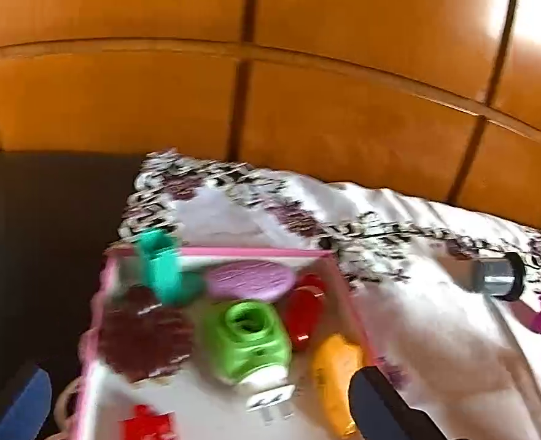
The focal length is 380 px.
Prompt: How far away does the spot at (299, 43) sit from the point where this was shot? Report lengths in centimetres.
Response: 46.2

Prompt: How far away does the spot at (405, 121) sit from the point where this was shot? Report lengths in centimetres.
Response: 53.2

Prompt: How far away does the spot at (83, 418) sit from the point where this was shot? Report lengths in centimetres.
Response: 17.0

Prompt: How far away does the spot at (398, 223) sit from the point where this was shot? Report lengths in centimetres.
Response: 46.4

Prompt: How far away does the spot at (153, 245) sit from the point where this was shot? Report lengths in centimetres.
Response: 26.6

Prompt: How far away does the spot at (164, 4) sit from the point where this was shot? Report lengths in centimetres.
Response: 41.6

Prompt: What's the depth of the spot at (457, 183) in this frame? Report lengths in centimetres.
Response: 59.7

